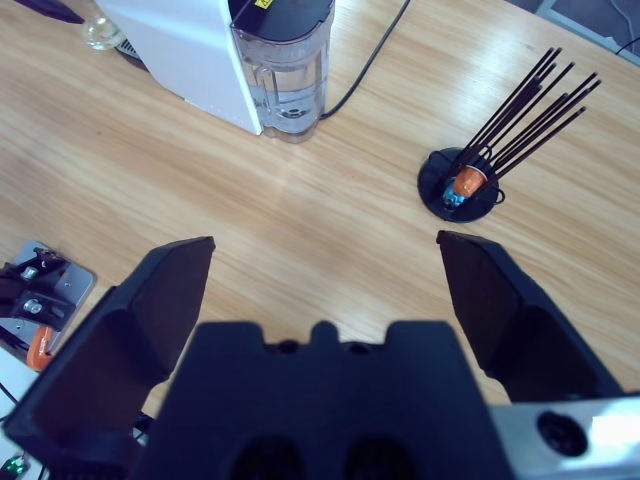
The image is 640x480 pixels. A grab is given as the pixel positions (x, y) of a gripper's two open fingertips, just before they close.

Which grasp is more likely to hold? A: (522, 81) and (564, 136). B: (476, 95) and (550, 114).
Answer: A

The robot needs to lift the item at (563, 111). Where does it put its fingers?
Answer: [[511, 84], [569, 140]]

